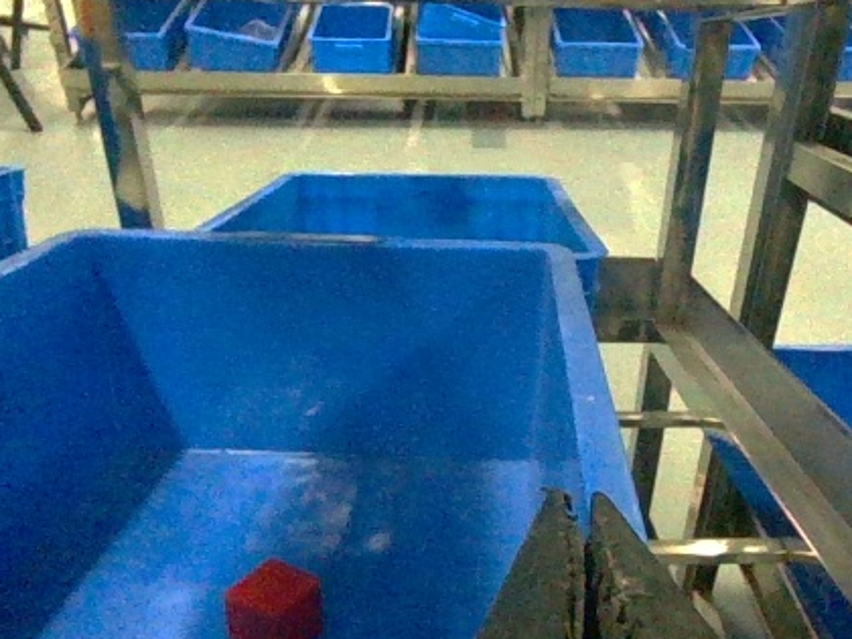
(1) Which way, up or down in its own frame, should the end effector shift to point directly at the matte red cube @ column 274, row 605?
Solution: down
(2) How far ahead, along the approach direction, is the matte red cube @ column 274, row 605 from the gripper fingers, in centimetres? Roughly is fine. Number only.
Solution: 21
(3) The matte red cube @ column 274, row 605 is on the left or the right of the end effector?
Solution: left
